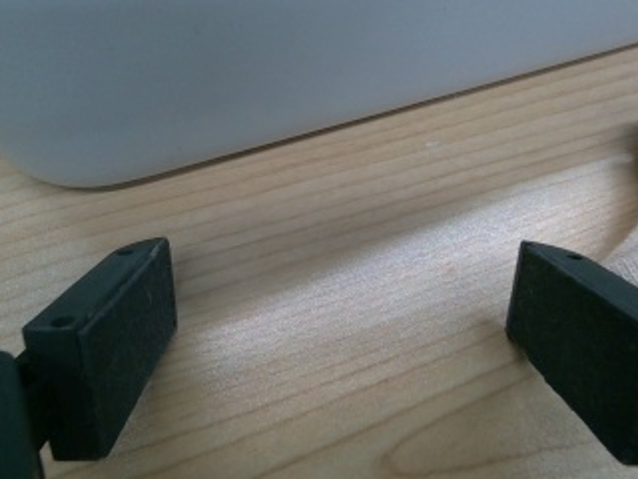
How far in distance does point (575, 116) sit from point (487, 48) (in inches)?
1.56

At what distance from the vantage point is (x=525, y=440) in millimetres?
93

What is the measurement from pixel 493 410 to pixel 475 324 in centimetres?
1.9

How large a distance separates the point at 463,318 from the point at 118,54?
0.311 ft

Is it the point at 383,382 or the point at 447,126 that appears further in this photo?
the point at 447,126

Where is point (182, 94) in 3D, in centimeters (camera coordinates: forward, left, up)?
(9.7, 3.1, 3.3)

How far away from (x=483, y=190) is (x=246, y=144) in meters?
0.068

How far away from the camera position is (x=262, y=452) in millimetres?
90

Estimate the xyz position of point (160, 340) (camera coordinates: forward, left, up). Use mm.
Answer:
(85, 32, -20)

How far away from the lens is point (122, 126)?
9.9cm

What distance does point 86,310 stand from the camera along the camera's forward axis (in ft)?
0.203

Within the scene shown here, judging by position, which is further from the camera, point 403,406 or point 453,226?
point 453,226

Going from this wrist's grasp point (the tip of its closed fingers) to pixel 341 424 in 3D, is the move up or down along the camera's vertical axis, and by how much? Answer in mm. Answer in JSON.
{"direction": "down", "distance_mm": 32}

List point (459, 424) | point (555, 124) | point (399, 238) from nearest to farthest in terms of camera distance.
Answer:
point (459, 424) → point (399, 238) → point (555, 124)

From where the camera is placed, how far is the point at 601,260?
0.114 m

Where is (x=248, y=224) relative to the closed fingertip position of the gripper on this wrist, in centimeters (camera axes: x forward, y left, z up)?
(0.1, 2.4, 1.2)

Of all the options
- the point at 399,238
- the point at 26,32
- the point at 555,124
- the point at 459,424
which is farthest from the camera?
the point at 555,124

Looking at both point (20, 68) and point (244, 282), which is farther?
point (244, 282)

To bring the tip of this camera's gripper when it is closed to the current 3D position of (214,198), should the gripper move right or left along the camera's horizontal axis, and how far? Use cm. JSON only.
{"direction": "left", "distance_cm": 3.4}

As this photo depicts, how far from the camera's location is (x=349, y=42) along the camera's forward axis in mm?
100

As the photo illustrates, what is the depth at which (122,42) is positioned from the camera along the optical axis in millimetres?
81

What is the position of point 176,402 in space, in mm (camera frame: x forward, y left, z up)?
(93, 31, -36)

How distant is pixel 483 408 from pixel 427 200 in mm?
54

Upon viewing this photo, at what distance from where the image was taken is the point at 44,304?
10.2cm

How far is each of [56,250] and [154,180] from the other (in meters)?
0.031

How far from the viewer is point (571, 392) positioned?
0.249 feet

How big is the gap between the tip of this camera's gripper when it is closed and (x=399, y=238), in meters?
0.018
